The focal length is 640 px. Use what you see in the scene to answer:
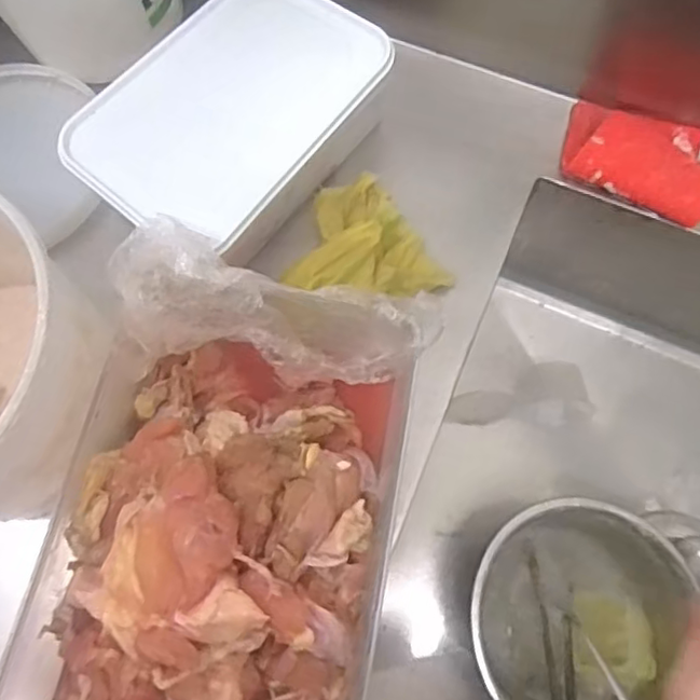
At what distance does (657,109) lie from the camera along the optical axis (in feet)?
1.59

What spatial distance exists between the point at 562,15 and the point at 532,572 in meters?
0.46

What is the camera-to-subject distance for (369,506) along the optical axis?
1.208 feet

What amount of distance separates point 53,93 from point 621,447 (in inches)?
24.20

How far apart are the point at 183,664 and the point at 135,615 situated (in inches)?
1.23

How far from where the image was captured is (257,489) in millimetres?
350

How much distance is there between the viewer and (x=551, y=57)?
502 millimetres

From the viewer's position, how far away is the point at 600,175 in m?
0.46

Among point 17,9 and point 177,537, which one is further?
point 17,9

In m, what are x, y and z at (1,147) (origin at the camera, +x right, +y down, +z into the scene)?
(-0.282, -0.165, 0.488)

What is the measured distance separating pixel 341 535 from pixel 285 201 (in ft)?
0.72

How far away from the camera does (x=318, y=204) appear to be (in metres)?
0.46

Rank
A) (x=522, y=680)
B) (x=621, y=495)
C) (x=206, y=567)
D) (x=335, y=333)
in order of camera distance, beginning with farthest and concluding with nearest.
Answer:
(x=621, y=495), (x=522, y=680), (x=335, y=333), (x=206, y=567)

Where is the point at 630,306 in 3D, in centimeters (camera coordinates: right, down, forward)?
(27.4, -4.7, 63.0)

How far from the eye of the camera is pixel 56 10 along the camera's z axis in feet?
1.45

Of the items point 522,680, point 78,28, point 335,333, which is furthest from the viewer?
point 522,680

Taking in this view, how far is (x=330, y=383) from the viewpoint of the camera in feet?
1.43

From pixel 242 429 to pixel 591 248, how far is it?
378mm

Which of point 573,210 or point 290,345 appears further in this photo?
point 573,210

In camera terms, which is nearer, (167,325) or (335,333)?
(167,325)

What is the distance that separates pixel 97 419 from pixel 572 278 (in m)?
0.45

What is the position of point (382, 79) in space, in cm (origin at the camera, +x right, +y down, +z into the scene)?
(2.3, -19.0, 41.9)

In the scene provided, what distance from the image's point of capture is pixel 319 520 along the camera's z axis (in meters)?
0.34
